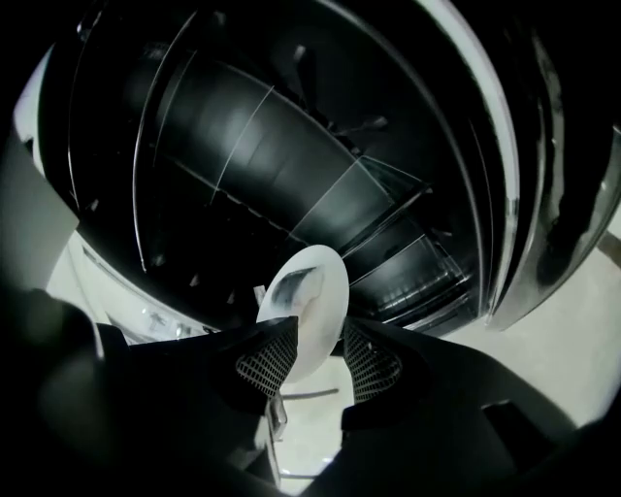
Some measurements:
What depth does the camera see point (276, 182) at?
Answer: 33.9 centimeters
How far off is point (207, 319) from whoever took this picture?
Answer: 18.4 centimeters
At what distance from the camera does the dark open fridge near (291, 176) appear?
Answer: 32.8 centimeters
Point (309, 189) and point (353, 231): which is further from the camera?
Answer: point (353, 231)
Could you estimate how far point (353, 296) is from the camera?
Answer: 40.8 centimeters
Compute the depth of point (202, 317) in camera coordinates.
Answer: 18.0 centimeters
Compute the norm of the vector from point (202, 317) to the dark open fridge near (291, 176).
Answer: 33.7 centimeters
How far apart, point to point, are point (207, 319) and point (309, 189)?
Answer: 34.0 centimeters
